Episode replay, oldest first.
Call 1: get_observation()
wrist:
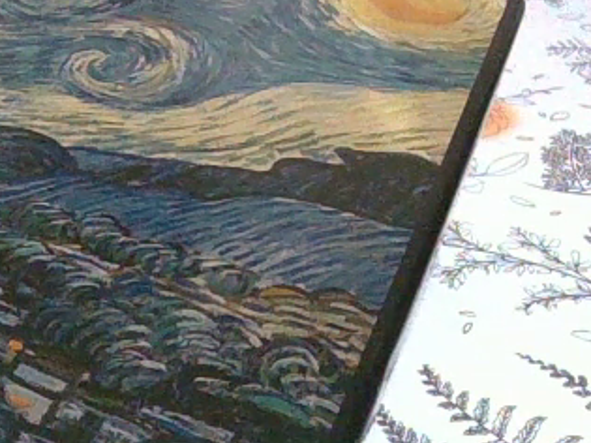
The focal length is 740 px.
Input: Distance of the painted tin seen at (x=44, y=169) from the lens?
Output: Roughly 13.6cm
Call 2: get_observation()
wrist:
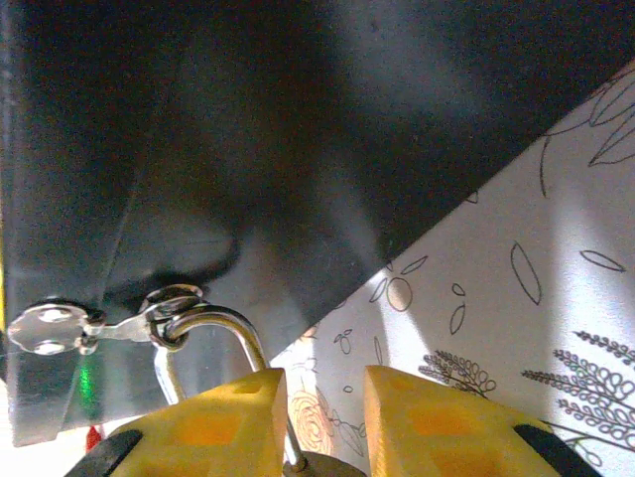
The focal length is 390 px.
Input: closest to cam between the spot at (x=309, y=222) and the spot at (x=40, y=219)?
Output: The spot at (x=40, y=219)
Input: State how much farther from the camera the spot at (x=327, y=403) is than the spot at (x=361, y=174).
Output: Roughly 5.3cm
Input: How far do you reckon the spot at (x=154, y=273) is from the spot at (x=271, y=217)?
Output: Roughly 2.9cm
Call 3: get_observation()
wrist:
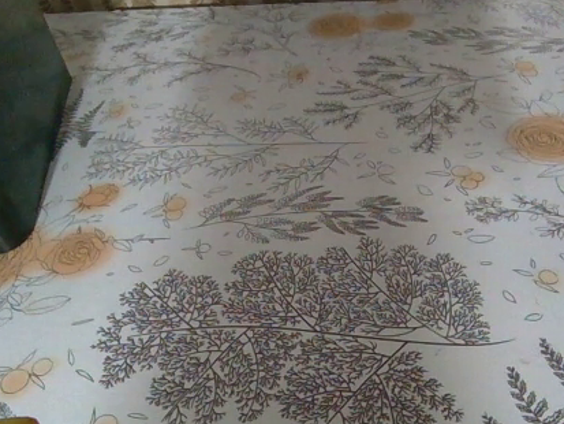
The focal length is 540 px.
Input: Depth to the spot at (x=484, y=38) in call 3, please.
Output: Roughly 35.2cm
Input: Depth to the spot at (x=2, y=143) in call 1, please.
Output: Roughly 14.1cm
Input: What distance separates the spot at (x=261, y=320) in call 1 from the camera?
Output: Roughly 11.3cm
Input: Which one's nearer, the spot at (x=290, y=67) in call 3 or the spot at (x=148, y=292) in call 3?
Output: The spot at (x=148, y=292) in call 3
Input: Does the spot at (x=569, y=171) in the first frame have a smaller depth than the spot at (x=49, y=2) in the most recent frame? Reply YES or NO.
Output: YES
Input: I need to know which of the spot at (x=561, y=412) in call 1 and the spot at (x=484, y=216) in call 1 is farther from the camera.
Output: The spot at (x=484, y=216) in call 1
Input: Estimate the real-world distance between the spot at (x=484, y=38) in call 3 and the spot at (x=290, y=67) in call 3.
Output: Roughly 13.0cm
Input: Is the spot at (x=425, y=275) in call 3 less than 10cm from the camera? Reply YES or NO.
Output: NO
